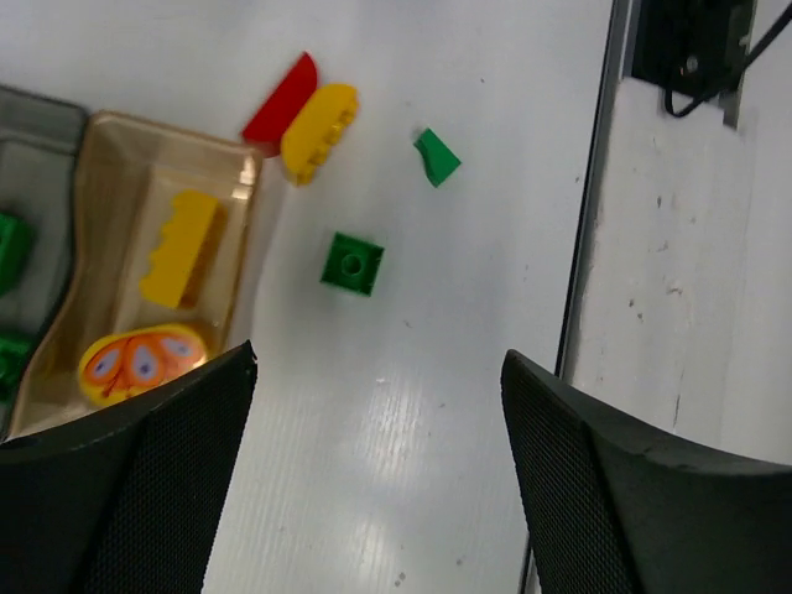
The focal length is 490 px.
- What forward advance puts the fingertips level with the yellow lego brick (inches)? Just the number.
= 4.1
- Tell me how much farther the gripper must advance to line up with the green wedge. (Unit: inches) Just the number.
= 7.4
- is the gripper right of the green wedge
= No
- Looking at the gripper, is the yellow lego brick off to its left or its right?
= left
